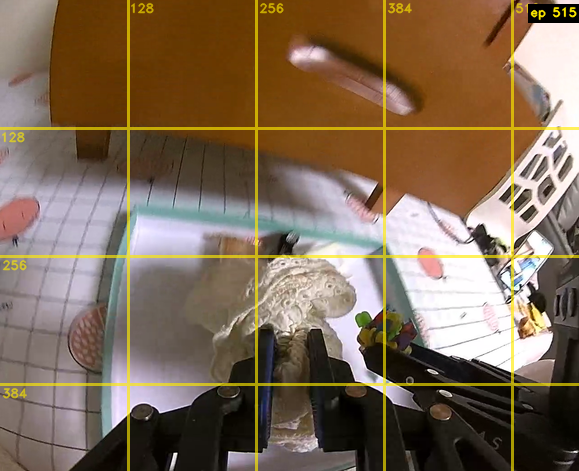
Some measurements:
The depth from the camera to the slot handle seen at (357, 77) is 14.1 centimeters.
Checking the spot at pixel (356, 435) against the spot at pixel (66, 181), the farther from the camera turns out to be the spot at pixel (66, 181).
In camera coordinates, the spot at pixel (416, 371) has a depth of 13.3 centimeters.
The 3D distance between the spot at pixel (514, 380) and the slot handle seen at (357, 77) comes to 21.7 centimeters.
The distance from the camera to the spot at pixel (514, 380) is 12.0 centimeters.
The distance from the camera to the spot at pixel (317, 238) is 30.5 centimeters.
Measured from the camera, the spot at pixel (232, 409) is 6.7 centimeters away.
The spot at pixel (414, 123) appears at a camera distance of 16.8 centimeters.
